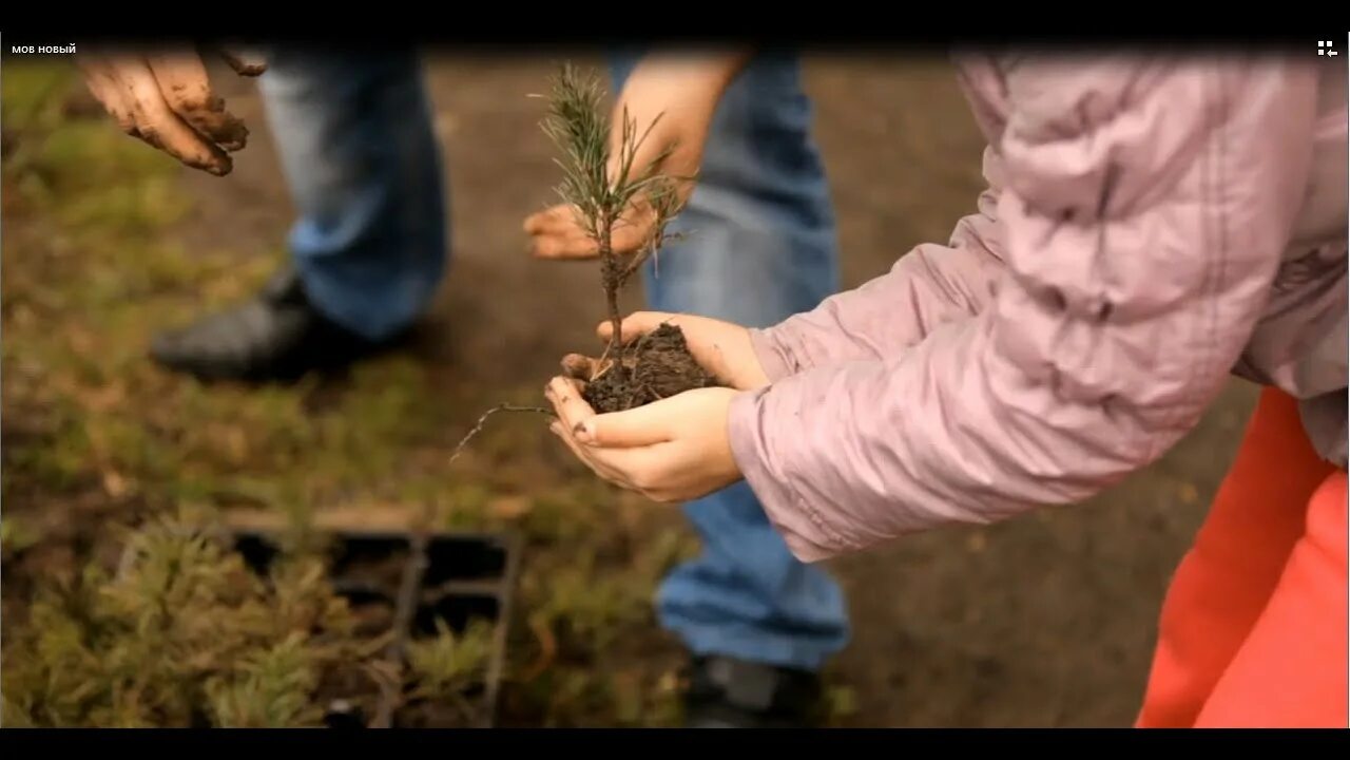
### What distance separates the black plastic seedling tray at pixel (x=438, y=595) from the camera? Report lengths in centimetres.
202.0 cm

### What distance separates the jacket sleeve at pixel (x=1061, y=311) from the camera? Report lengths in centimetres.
134.6 cm

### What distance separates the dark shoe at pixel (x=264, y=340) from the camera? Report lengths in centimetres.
237.9 cm

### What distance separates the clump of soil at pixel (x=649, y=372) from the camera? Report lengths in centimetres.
151.9 cm

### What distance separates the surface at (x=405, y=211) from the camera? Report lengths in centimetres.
233.7 cm

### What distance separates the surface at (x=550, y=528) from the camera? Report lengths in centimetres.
222.2 cm

